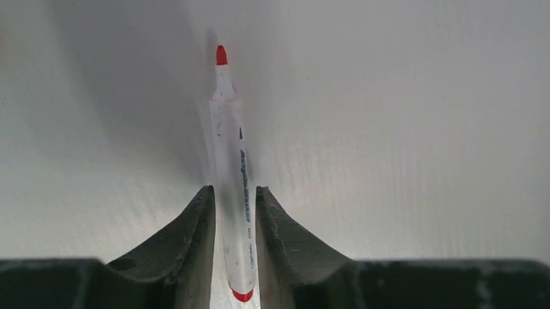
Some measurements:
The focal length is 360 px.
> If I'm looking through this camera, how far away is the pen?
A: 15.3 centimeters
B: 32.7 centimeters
A: 15.3 centimeters
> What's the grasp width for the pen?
1.3 centimeters.
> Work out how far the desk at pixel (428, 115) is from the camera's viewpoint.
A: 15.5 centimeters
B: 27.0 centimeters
A: 15.5 centimeters
